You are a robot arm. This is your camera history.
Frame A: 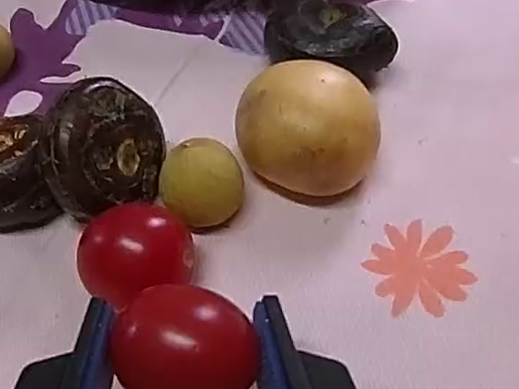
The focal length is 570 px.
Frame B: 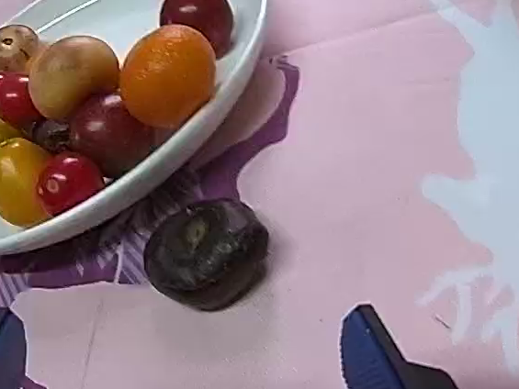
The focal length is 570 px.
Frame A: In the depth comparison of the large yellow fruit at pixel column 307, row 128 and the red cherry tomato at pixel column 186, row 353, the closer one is the red cherry tomato.
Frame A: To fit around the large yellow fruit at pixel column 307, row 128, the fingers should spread 0.044 m.
